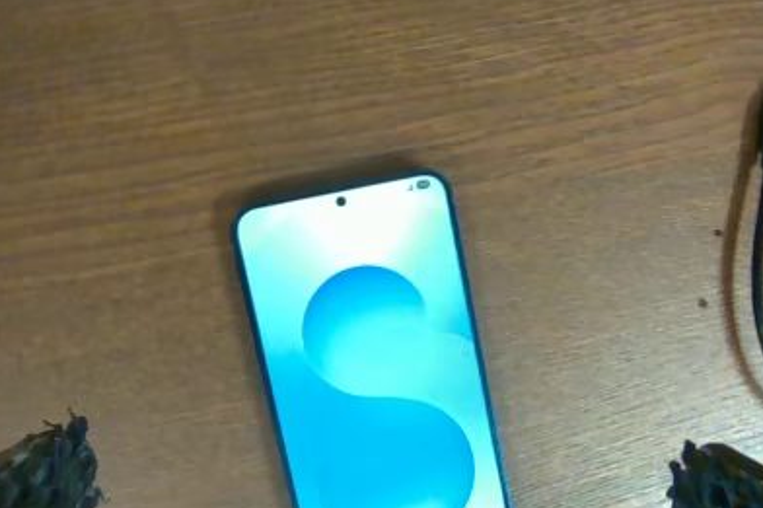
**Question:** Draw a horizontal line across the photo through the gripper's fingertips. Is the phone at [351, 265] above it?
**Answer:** Yes

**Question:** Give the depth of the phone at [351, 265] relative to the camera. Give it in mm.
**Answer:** 219 mm

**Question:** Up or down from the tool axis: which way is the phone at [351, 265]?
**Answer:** Down

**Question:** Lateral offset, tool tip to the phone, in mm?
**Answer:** Left: 16 mm

